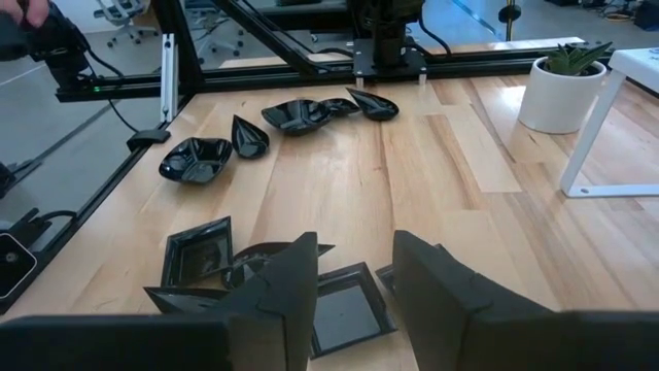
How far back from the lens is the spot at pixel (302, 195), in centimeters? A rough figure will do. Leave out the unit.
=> 37
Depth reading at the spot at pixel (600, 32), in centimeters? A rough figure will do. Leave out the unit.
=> 297
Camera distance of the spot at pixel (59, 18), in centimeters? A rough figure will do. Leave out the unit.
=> 58
